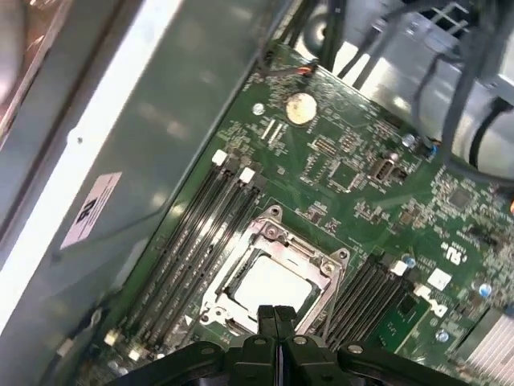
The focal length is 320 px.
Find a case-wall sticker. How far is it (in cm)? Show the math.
Pixel: (91, 211)
Edge pixels: (71, 245), (111, 172)
Apparent size = √((111 - 71)² + (245 - 172)²) = 83 px
True size ≈ 3.0 cm
Depth = focal length × true size / apparent size = 320 × 3.0 / 83 = 11.6 cm
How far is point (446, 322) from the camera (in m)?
0.226
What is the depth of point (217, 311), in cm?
22.7
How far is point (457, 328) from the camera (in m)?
0.225
